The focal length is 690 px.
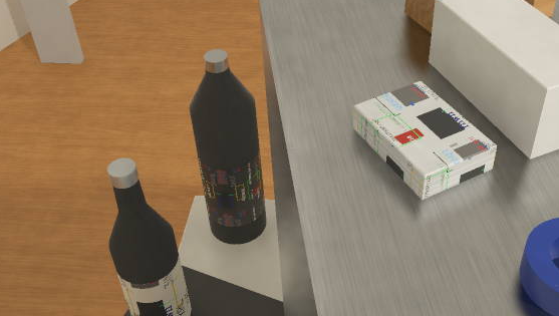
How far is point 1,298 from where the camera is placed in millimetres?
2091

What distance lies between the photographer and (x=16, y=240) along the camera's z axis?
7.418 ft

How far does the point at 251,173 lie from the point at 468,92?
1.682ft

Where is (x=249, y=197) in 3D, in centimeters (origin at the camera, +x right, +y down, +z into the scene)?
(-4.3, 5.6, 98.9)

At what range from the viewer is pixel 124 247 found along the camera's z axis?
78.2cm

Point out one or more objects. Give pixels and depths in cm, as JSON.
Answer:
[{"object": "box", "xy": [520, 68], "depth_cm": 42.1}, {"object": "bottle", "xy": [149, 266], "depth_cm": 79.2}]

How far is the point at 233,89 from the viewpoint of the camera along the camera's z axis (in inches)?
34.83

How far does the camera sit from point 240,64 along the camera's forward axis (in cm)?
293.7

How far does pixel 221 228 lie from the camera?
1028 mm

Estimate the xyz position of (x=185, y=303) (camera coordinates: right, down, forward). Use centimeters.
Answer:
(-11.9, 18.4, 88.1)

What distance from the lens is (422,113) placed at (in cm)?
44.8

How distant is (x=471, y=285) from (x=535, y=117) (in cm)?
11.9

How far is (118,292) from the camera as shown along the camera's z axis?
208.3cm
